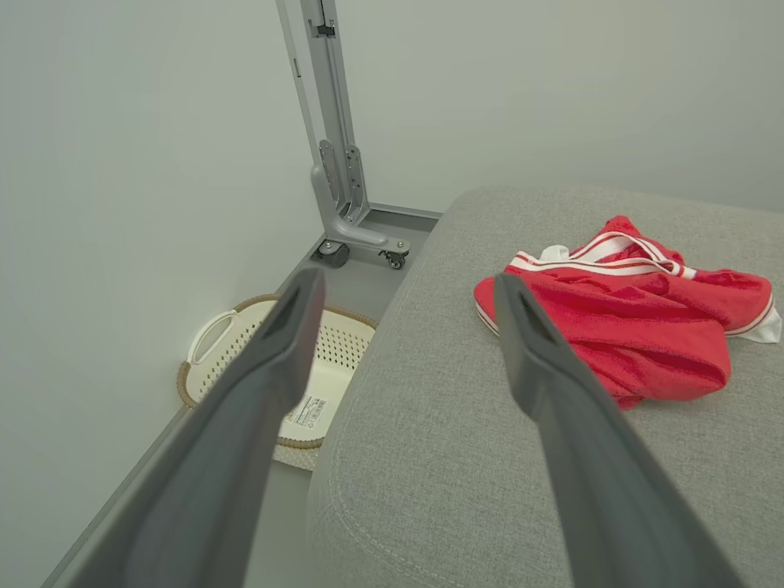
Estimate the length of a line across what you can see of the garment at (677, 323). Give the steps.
Actual size ≈ 16.2 cm
Opposite edges: (600, 233), (727, 382)
Size in the image = √((727 - 600)² + (382 - 233)²) = 196 px
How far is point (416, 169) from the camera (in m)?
0.963
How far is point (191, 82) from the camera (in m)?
0.570
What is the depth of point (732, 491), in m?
0.273
